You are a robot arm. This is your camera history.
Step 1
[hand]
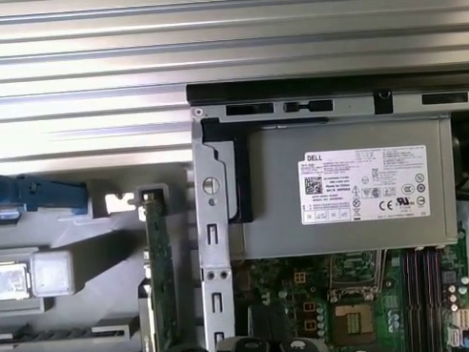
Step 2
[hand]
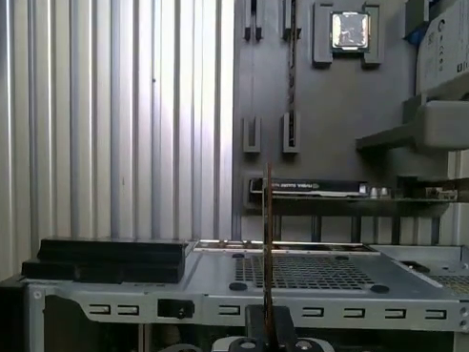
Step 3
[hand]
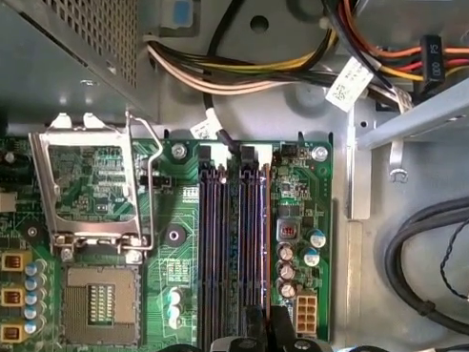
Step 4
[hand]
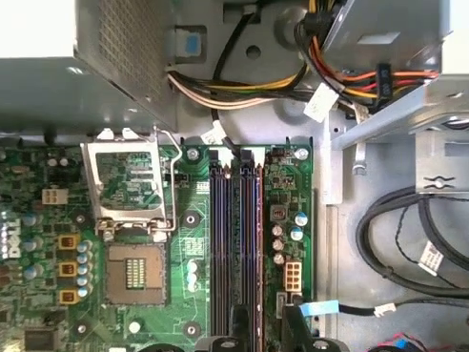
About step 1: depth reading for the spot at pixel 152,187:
337 mm
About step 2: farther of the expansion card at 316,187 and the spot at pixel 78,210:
The spot at pixel 78,210
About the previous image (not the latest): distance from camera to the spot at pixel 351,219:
200 mm
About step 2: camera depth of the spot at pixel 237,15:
362 mm
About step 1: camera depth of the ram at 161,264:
320 mm
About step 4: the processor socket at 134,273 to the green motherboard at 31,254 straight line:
72 mm
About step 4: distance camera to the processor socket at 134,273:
252 mm
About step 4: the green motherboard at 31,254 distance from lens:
256 mm
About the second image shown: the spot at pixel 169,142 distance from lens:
366 mm
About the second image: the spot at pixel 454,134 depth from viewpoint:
221 mm
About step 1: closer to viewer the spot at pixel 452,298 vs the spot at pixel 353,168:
The spot at pixel 353,168
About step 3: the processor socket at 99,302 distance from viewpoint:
193 mm
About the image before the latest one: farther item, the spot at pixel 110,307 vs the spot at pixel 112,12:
The spot at pixel 110,307
